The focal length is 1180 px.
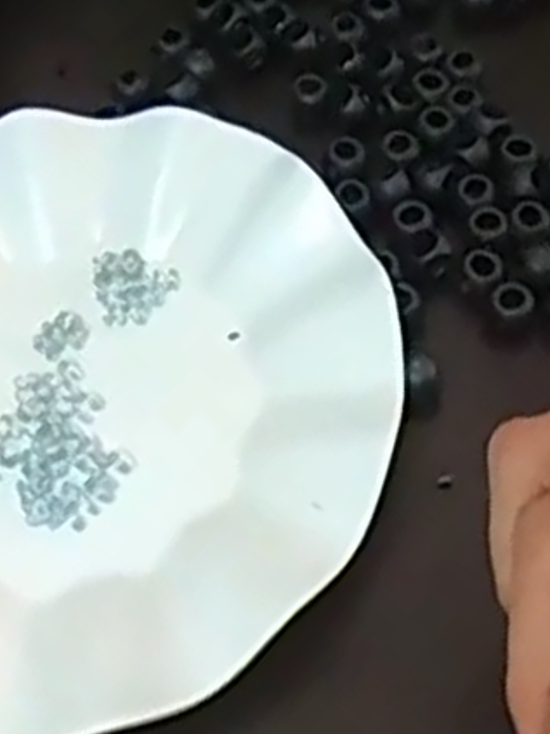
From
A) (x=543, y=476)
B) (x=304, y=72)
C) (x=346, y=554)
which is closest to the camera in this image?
(x=543, y=476)

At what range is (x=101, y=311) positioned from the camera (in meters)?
0.37

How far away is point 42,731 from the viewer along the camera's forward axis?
0.30 meters

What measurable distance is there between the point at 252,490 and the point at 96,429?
5.0cm

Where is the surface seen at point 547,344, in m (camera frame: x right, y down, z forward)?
(0.083, -0.007, 0.358)

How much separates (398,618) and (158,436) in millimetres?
84

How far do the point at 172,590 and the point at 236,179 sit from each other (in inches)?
4.95

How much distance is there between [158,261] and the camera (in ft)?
1.22

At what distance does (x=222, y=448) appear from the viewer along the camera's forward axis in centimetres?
34.2

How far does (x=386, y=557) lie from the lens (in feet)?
1.08

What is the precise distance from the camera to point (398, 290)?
349 millimetres

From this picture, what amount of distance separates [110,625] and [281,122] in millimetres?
165

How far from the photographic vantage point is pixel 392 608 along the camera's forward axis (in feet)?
1.06

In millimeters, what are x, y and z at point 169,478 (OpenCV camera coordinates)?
(-29, 30, 342)

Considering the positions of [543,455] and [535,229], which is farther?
[535,229]

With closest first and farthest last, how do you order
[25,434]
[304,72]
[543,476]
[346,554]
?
1. [543,476]
2. [346,554]
3. [25,434]
4. [304,72]

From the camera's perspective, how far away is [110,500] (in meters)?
0.34

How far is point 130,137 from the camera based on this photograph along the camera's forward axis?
0.38 meters

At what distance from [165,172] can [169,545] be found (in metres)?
0.12

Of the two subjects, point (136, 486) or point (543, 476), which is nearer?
point (543, 476)

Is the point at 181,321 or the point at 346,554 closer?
the point at 346,554

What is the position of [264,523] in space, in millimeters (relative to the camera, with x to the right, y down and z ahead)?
(-2, 40, 324)

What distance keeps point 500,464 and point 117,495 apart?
5.21 inches
